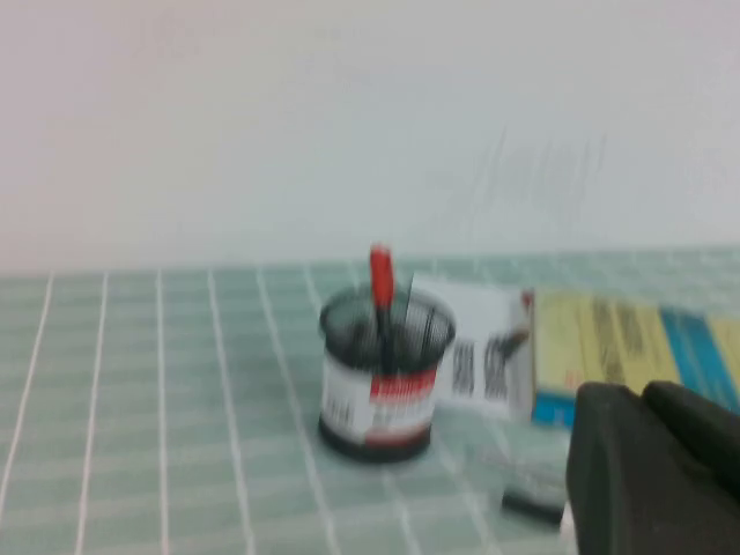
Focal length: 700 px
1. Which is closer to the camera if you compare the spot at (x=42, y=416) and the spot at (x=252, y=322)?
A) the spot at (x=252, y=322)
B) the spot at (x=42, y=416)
B
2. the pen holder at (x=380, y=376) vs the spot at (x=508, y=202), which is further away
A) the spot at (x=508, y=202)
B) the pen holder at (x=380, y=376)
A
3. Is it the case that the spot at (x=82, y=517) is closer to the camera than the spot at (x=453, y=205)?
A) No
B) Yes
B
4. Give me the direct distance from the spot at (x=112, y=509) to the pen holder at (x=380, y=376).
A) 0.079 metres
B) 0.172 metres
B
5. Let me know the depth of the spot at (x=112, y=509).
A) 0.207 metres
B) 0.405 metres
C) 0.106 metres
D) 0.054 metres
B
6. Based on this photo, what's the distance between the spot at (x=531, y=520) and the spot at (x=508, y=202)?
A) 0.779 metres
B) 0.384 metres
B
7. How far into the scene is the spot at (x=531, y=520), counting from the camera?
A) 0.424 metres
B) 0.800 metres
A
